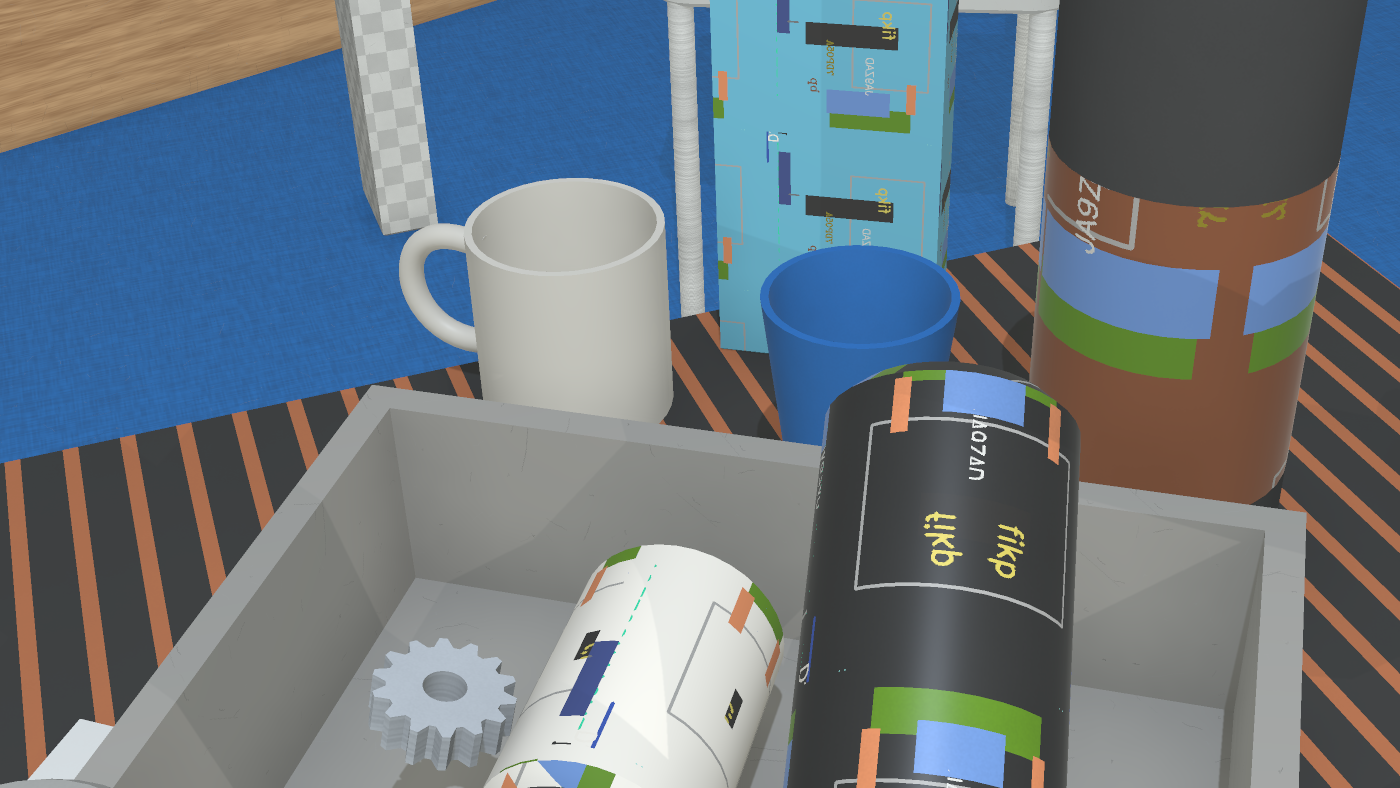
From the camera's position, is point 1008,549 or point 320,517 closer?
point 1008,549

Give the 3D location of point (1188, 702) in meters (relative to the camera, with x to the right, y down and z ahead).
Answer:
(0.154, 0.097, 0.591)

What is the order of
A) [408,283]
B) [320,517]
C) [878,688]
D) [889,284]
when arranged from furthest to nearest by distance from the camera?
[408,283], [889,284], [320,517], [878,688]

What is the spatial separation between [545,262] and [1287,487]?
29.8 cm

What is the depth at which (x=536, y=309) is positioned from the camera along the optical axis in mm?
685

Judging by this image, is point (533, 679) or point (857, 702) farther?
point (533, 679)

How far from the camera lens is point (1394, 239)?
2.38m

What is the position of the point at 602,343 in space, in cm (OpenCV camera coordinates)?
(-3.6, -1.9, 69.5)

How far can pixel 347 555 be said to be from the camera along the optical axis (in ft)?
1.96

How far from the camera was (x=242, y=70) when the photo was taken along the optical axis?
9.504ft

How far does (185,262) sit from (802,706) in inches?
83.08

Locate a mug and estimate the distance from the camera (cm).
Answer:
(559,316), 68.6 cm

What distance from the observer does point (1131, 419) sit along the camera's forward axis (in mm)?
593

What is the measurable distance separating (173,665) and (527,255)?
0.28 meters

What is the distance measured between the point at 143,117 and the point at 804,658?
253.3cm

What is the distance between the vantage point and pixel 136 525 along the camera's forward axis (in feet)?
2.27

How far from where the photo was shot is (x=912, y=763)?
0.43m

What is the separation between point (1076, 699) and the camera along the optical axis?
59.4cm
